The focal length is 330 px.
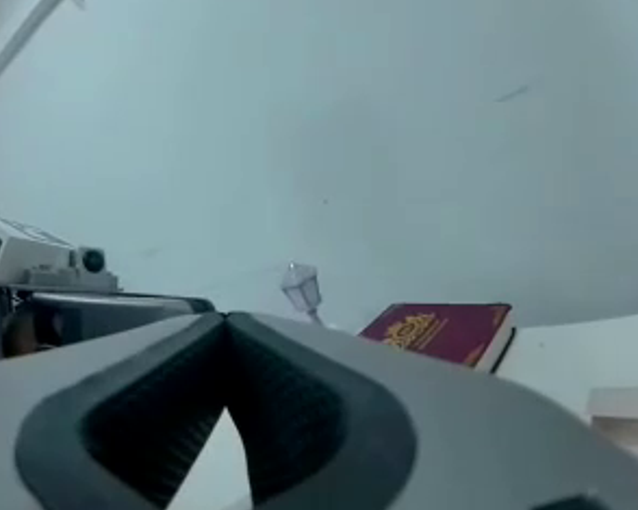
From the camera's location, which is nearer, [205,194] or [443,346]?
[443,346]

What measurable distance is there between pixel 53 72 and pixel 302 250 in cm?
111.4

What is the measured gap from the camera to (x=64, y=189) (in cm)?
95.6

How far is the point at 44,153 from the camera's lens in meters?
0.93

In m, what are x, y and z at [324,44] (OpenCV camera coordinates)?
(0.032, -0.459, 0.637)

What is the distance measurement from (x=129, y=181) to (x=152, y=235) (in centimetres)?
18.5

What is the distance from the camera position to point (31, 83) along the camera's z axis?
0.85 m

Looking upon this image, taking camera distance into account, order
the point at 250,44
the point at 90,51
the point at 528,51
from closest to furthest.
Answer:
the point at 528,51, the point at 250,44, the point at 90,51

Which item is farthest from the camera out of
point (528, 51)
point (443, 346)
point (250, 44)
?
point (250, 44)

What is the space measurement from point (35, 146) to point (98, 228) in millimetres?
487

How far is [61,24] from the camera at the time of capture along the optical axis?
2.435ft

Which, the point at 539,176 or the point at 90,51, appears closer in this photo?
the point at 539,176

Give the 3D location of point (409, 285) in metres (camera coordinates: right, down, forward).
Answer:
(0.202, 0.071, 0.783)

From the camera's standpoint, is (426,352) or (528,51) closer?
(426,352)

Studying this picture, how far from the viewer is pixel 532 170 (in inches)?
25.44

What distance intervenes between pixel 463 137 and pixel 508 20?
0.27 m

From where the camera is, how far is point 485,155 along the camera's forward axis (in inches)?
25.88

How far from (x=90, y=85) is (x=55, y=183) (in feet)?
1.38

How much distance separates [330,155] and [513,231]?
1.398 feet

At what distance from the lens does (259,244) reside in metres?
0.83

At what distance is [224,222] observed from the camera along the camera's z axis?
0.83m

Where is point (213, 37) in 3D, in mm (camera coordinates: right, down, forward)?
(-251, -541, 673)

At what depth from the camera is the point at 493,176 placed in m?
0.67
